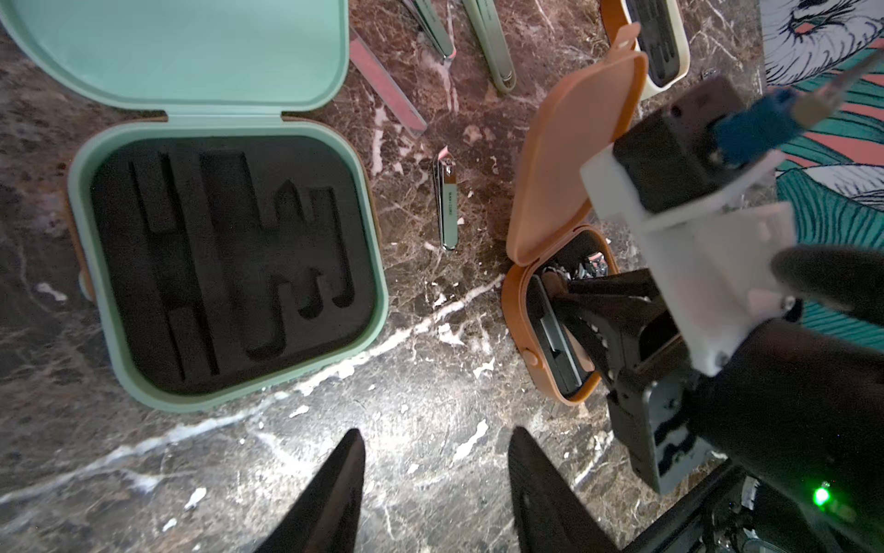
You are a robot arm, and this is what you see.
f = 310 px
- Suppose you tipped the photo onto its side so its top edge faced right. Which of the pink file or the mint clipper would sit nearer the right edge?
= the pink file
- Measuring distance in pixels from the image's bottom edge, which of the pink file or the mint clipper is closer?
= the mint clipper
